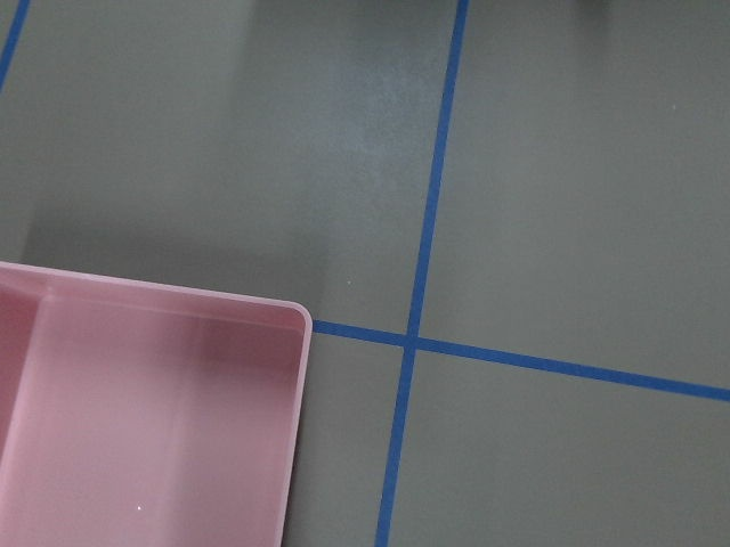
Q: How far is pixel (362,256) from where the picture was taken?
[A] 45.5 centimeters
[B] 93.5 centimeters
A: A
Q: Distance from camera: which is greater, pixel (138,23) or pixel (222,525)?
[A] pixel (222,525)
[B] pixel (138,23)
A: B
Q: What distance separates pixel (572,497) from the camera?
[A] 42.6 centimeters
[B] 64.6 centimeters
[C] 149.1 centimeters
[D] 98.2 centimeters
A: A
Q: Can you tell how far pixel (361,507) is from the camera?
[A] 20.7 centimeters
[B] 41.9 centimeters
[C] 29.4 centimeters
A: B
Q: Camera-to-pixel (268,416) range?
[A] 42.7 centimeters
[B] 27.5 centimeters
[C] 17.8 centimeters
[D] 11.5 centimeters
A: A
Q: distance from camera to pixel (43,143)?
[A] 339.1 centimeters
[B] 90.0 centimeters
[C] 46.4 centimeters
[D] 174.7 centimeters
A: C
